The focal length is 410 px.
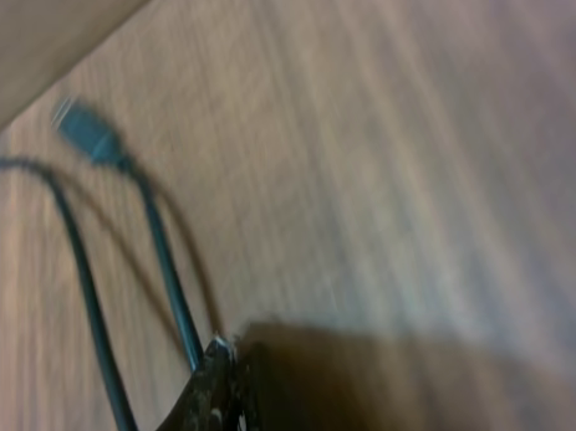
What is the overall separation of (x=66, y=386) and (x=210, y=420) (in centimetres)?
9.9

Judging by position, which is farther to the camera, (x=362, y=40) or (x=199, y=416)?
(x=362, y=40)

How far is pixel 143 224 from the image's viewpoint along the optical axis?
0.410 feet

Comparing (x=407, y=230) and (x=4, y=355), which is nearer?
(x=407, y=230)

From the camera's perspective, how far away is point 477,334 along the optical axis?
0.080 m

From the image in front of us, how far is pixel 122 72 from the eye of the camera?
14.2cm

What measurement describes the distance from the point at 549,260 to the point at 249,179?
2.68 inches

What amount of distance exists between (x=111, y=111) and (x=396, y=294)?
4.57 inches

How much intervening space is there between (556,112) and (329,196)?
0.153 feet

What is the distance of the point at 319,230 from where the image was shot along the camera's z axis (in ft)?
0.322

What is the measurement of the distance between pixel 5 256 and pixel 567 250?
0.618 feet

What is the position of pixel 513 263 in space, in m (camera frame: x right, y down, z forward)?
(0.042, 0.009, 0.079)

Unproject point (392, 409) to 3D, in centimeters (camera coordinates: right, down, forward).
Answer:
(2.1, 4.0, 8.5)

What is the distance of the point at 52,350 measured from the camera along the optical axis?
0.136m

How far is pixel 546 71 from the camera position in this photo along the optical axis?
0.269 feet

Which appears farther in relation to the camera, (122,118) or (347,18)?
(122,118)

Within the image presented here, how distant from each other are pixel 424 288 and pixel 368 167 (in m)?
0.029

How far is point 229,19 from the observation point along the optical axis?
122 millimetres

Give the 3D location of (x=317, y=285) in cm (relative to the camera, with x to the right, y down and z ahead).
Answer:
(0.7, 1.6, 9.6)

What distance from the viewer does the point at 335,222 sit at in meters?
0.097

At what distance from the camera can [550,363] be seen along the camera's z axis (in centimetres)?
7.5

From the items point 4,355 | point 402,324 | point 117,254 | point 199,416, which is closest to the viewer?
point 199,416

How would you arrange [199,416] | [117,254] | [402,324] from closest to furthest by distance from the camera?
[199,416], [402,324], [117,254]
